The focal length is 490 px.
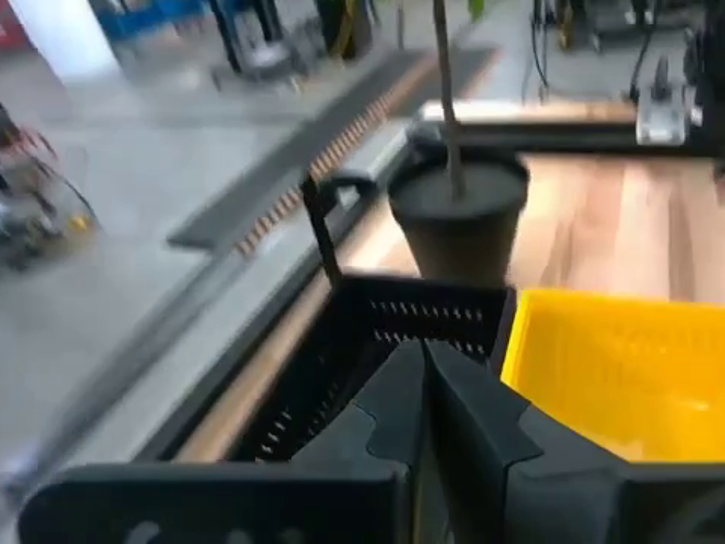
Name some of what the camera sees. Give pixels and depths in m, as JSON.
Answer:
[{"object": "black basket", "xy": [354, 333], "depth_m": 0.316}, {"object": "black plant pot", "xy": [459, 212], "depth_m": 0.391}, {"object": "yellow basket", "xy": [656, 377], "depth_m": 0.252}]

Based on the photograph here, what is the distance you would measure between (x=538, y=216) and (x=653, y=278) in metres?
0.14

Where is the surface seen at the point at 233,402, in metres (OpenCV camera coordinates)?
(-0.101, 0.103, 0.388)

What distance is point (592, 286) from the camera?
41.1cm

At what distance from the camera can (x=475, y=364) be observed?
0.296ft

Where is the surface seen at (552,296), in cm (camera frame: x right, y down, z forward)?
(9.9, 1.3, 25.1)

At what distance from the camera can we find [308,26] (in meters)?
4.03

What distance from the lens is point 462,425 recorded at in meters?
0.07

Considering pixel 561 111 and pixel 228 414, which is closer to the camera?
pixel 228 414

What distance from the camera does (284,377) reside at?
260mm

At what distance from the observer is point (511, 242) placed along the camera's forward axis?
407mm

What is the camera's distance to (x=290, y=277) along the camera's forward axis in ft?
1.58

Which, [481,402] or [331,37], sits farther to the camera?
[331,37]

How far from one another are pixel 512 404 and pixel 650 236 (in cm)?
44.9

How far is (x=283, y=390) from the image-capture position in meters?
0.26

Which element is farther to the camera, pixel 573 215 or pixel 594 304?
pixel 573 215

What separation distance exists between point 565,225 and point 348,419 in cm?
46.8

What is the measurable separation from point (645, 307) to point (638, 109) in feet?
1.66
